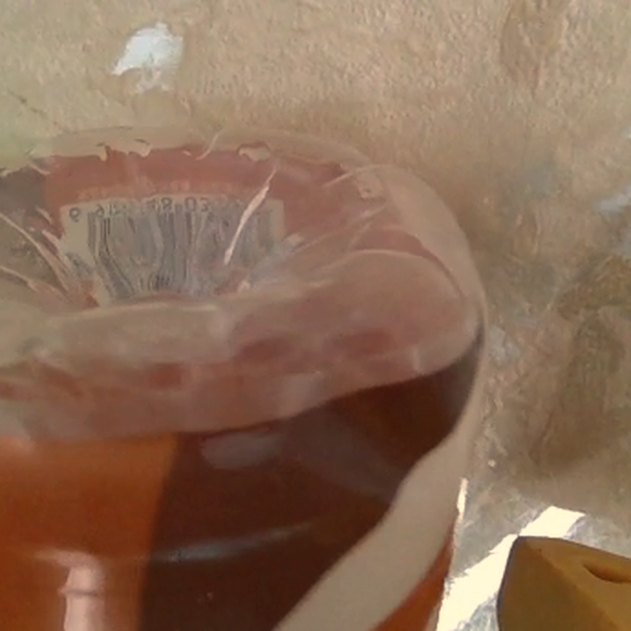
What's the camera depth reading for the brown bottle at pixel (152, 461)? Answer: Around 59 mm.
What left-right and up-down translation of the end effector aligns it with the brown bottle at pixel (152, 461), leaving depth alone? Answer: Go 6 mm to the left and 35 mm up.
